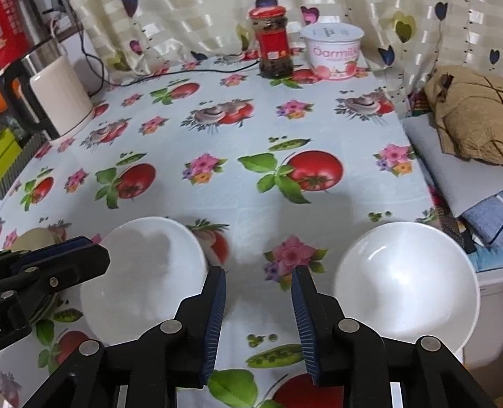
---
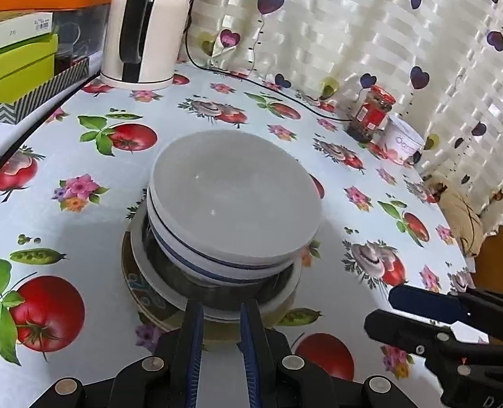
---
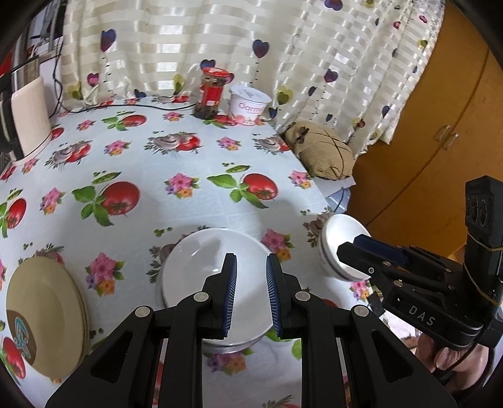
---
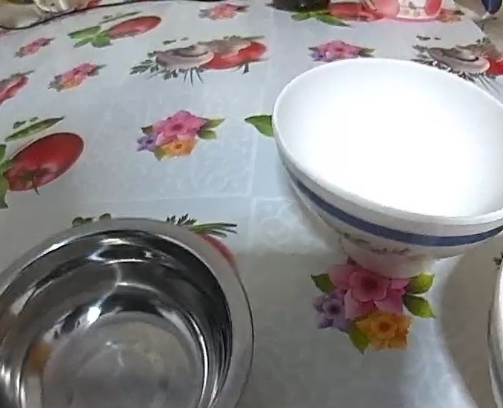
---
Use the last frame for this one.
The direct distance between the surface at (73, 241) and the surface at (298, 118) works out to 112 mm.
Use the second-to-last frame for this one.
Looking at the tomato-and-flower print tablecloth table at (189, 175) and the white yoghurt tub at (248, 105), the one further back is the white yoghurt tub.
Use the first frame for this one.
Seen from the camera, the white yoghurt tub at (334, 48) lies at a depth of 388 mm.
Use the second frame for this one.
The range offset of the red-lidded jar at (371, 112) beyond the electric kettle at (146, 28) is 200 mm.
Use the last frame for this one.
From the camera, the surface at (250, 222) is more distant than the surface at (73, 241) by 49 mm.
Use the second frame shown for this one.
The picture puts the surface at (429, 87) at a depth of 611 mm.
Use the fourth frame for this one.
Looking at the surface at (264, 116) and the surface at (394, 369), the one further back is the surface at (264, 116).
